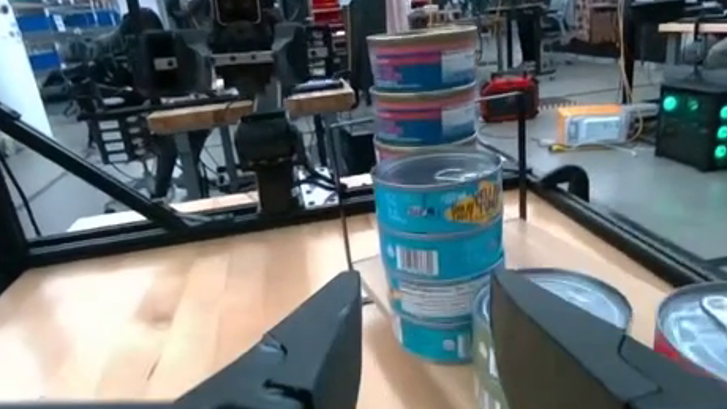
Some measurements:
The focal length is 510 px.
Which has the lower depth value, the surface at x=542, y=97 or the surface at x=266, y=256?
surface at x=266, y=256

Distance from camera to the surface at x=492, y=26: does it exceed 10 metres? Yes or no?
No.

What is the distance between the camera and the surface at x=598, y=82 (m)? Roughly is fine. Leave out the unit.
4.64

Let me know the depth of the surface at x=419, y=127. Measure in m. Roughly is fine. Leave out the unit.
0.39

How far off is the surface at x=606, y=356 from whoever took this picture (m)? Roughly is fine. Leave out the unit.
0.07

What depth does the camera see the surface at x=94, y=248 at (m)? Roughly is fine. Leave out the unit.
0.72

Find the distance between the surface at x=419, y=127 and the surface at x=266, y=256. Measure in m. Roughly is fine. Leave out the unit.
0.33

